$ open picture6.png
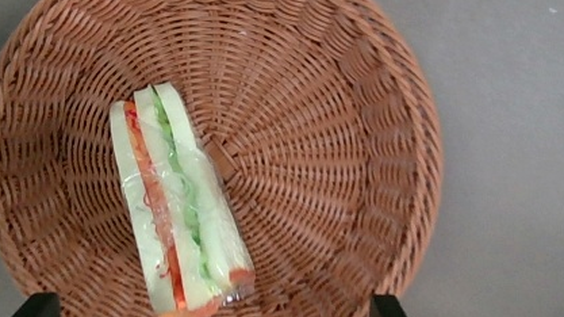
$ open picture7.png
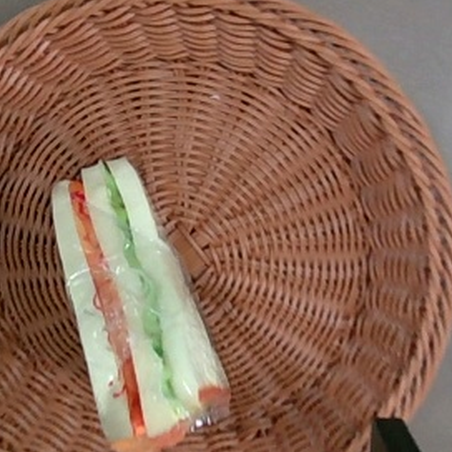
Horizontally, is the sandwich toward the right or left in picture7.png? left
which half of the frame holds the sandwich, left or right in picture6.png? left
